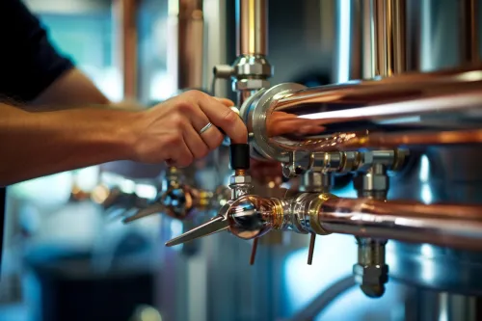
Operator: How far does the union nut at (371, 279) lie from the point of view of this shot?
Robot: approximately 94.2 centimetres
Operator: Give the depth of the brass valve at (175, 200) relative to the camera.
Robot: approximately 108.9 centimetres
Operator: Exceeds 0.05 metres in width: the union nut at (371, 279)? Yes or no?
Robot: no
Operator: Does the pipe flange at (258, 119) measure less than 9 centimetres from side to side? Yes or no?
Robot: yes
